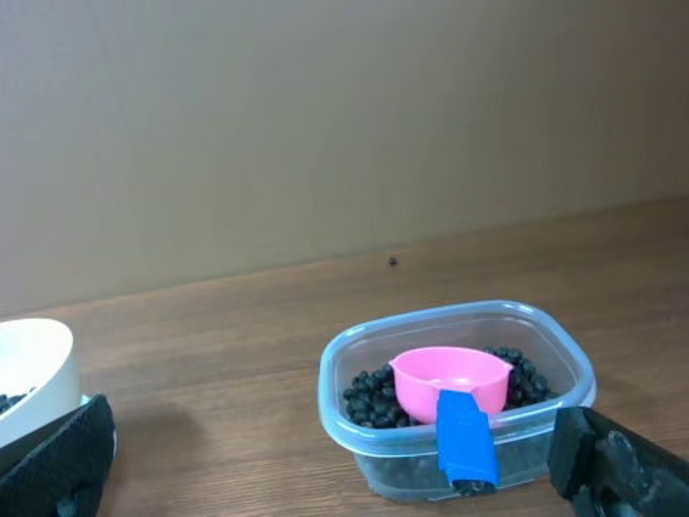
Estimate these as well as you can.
the bowl at <7, 358> from gripper fingertips	40.0 centimeters
gap fingertips the pink scoop	23.3 centimeters
